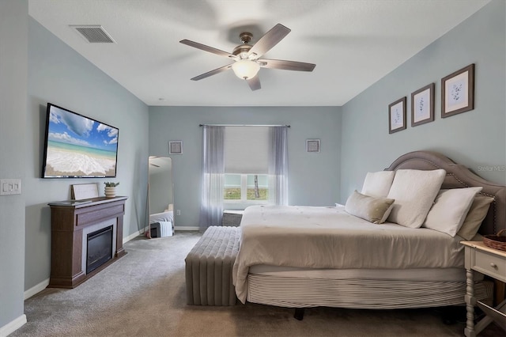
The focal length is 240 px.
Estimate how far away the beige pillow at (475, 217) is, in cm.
192.4
